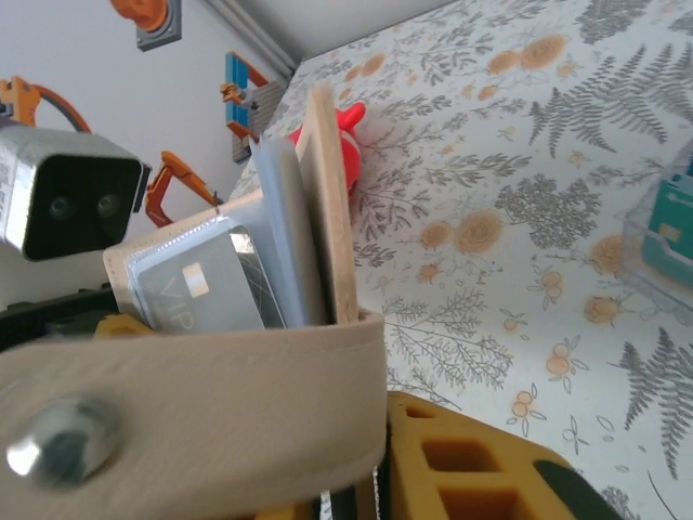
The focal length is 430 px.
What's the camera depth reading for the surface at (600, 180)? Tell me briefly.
Somewhere near 307 mm.
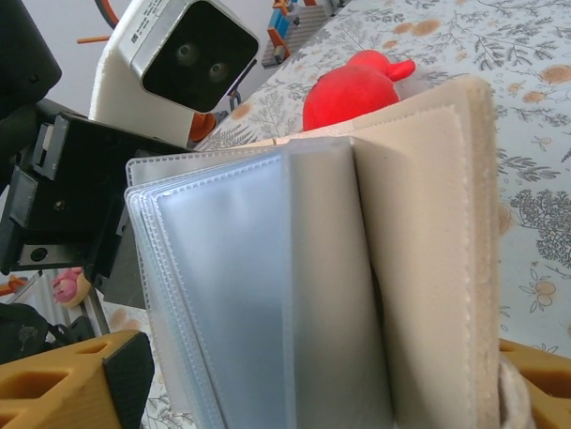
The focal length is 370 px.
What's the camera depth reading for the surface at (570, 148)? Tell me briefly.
Somewhere near 338 mm.
